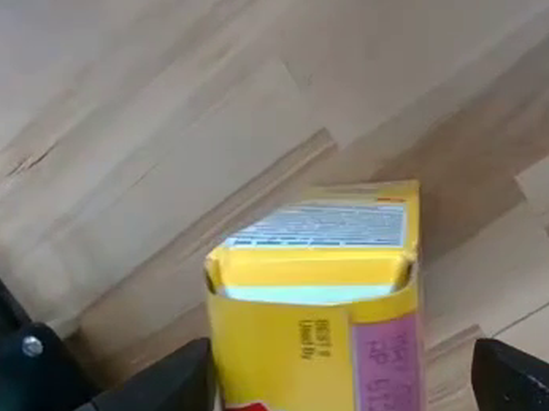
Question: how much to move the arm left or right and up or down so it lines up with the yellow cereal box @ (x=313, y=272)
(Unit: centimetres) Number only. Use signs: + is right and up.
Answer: -0.9, +2.5

